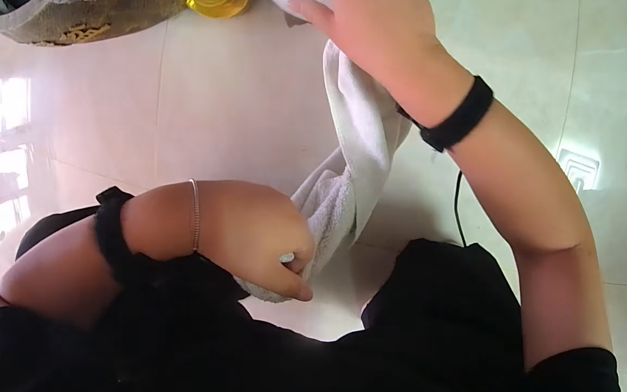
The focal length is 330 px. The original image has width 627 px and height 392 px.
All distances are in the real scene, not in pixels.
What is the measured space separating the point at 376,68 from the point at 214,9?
39.8 cm

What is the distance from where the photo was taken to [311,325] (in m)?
0.70

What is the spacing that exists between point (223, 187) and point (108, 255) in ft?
0.32

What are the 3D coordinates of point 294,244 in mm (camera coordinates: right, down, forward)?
(-14, 36, 245)

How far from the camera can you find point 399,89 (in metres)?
0.24

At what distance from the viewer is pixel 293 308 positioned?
0.69 m

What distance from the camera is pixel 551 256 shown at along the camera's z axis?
21.8 centimetres

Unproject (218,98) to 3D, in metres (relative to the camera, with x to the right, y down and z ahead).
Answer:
(-0.185, -0.188, 0.612)

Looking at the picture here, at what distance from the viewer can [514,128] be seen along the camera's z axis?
0.23 meters

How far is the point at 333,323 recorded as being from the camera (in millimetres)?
704

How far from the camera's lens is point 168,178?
702 millimetres

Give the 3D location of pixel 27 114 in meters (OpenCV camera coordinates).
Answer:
(-3.944, -1.039, 3.232)

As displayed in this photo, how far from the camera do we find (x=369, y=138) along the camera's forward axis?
0.36 metres

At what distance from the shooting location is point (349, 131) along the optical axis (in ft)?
1.21
